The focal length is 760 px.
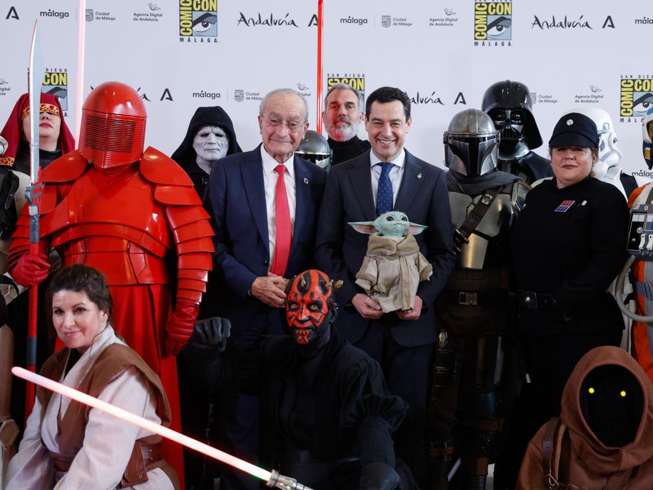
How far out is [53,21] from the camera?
5.25 m

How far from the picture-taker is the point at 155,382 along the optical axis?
7.97 feet

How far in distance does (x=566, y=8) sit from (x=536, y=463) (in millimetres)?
3673

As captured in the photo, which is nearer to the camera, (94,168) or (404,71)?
(94,168)

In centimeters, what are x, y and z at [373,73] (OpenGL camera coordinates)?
(33, 120, -536)

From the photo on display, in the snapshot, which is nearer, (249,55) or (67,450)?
(67,450)

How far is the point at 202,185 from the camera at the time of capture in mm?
4049

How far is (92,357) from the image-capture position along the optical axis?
2.47 metres

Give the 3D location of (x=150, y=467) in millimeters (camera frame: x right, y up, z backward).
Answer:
(-579, -730, -2506)

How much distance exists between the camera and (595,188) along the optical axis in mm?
3235

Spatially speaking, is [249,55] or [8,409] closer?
[8,409]

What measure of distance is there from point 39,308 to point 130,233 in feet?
2.52

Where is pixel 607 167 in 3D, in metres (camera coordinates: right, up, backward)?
(1.48, 0.41, -4.03)

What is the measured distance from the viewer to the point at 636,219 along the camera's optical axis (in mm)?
3178

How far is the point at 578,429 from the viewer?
2673 millimetres

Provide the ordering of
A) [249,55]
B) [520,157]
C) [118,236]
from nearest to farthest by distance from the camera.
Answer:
[118,236], [520,157], [249,55]

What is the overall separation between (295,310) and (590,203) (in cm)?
146

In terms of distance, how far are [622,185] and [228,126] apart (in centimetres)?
226

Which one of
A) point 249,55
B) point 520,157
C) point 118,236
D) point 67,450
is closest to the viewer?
point 67,450

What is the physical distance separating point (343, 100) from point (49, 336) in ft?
7.51

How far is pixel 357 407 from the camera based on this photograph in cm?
242

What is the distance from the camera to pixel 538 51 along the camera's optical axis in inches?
211

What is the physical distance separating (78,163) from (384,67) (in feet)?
9.15
